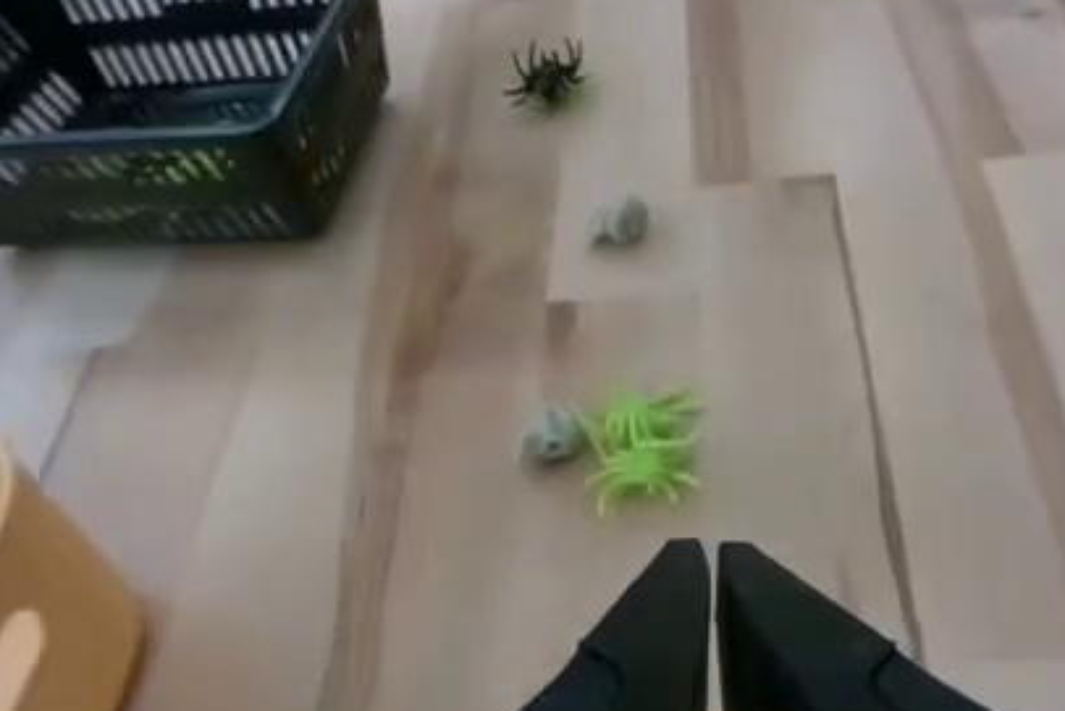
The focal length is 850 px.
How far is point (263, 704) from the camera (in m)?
0.188
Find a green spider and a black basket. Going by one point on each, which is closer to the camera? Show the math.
Green spider: at (646, 470), depth ≈ 20.5 cm
Black basket: at (129, 98), depth ≈ 33.5 cm
Depths: 20.5 < 33.5
Answer: green spider
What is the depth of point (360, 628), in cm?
19.6
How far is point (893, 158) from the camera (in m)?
0.262
